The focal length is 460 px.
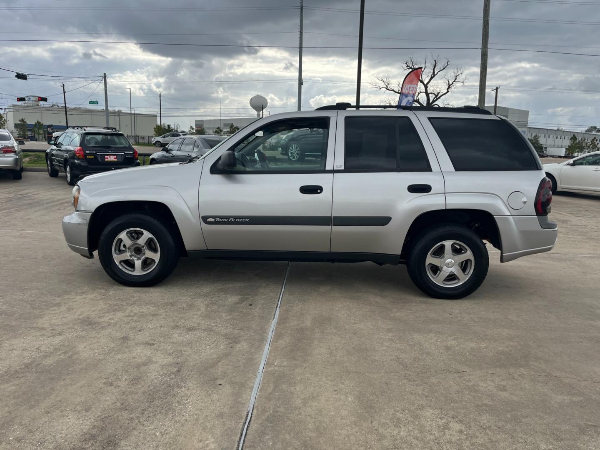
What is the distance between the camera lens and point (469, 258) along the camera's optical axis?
14.4 feet

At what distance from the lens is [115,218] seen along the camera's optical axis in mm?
4680

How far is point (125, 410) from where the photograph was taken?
8.44 feet

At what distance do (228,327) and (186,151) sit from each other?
10.9m

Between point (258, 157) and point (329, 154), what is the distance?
0.70m

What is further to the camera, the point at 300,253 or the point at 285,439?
the point at 300,253

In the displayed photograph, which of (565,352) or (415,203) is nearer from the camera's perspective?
(565,352)

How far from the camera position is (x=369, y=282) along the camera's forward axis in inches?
199

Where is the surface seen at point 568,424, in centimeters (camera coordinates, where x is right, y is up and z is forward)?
(147, -110, 252)

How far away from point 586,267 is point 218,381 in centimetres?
521

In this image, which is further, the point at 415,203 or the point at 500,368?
the point at 415,203

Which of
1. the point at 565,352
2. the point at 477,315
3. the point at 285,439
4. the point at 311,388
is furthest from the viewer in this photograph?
the point at 477,315

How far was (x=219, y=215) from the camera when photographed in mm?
4406

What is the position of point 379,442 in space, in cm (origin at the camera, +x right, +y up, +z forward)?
(41, -112, 235)

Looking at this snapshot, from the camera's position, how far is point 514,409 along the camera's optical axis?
8.70 feet

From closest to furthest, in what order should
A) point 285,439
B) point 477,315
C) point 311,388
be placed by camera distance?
point 285,439
point 311,388
point 477,315

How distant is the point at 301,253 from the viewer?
452 cm

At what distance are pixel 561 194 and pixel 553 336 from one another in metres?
12.8

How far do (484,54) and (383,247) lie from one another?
594 inches

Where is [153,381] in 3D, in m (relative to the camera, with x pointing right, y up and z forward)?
(-0.92, -0.99, 2.88)

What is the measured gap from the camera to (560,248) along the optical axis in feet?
23.2

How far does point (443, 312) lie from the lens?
4164 mm

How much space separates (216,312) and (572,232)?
23.4 feet
